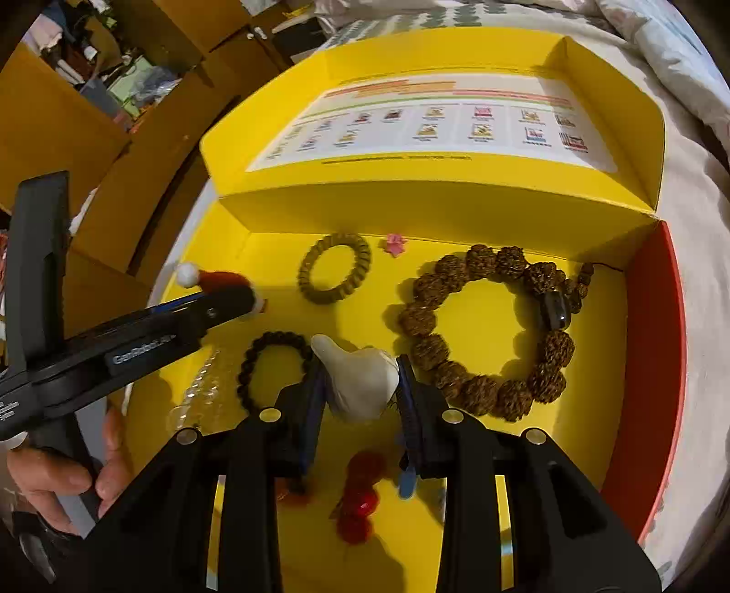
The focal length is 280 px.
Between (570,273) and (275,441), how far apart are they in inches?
6.71

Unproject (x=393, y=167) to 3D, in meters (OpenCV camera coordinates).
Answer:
(0.019, -0.072, 0.151)

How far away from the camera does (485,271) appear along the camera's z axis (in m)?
0.143

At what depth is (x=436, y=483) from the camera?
0.115 metres

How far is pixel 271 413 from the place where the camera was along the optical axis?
73 mm

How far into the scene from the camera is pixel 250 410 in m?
0.169

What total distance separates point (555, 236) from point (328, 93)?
0.299m

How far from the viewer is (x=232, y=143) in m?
0.213

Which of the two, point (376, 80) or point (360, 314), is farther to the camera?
point (376, 80)

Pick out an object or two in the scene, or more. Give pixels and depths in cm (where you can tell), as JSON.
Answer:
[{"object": "cream-white ornament", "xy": [360, 383], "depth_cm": 10.3}, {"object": "olive coil hair tie", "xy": [334, 273]}, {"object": "brown seed-bead bracelet", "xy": [493, 337]}, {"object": "black bead bracelet", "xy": [273, 365]}, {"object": "open yellow box", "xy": [456, 210], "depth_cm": 14.7}]

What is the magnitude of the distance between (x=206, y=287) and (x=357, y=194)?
0.106 meters

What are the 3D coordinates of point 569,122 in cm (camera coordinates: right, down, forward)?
(14.5, -11.9, 12.9)

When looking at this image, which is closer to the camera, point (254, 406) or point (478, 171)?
point (478, 171)

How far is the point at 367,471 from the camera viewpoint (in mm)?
118

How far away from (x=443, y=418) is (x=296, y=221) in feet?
0.617

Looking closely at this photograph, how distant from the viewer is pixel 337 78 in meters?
0.302

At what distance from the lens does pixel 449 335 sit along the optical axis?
149mm

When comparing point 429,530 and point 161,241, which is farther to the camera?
point 161,241
